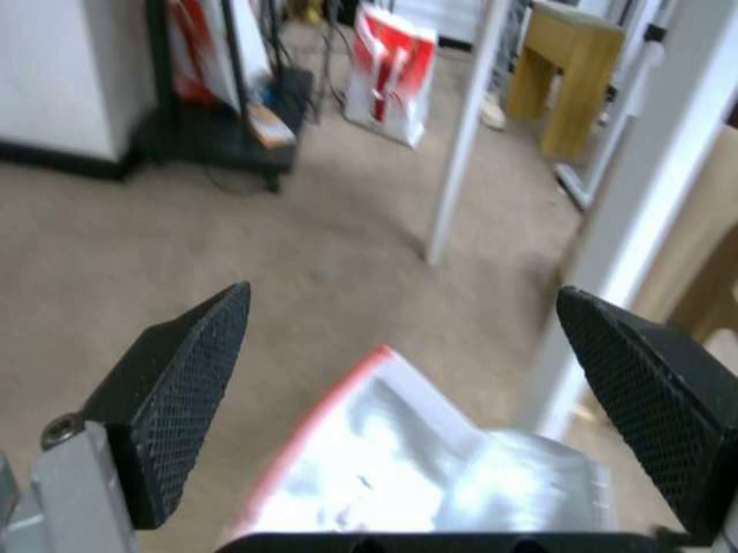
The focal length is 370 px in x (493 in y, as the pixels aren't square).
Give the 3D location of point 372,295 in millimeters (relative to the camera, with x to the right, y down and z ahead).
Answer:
(2, 28, 841)

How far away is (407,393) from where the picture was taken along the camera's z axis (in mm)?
298

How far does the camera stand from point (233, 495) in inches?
19.99

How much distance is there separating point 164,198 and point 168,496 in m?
0.972

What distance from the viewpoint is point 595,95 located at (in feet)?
5.384

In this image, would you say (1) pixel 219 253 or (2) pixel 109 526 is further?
(1) pixel 219 253

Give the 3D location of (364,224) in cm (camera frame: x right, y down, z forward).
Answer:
(-1.8, -11.0, 101.7)

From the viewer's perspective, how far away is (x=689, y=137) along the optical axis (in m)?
0.258

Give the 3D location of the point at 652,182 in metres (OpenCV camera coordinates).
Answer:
(0.215, -0.056, 0.282)

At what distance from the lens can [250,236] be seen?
2.895 ft

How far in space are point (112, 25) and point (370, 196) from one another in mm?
697

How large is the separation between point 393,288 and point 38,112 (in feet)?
2.803

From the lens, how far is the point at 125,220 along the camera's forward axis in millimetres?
831

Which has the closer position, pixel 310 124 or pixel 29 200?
pixel 29 200

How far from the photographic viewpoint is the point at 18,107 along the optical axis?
820 millimetres

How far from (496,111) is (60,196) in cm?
165.2

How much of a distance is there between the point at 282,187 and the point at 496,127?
1.149m

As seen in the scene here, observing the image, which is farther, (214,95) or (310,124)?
(310,124)

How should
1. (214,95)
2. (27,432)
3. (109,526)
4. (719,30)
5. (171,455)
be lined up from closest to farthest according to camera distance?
(109,526) < (171,455) < (719,30) < (27,432) < (214,95)

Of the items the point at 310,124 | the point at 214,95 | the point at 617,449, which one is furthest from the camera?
the point at 310,124

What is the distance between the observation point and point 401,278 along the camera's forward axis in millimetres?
903

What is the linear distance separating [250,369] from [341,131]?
89.9 cm

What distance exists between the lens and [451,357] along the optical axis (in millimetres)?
759
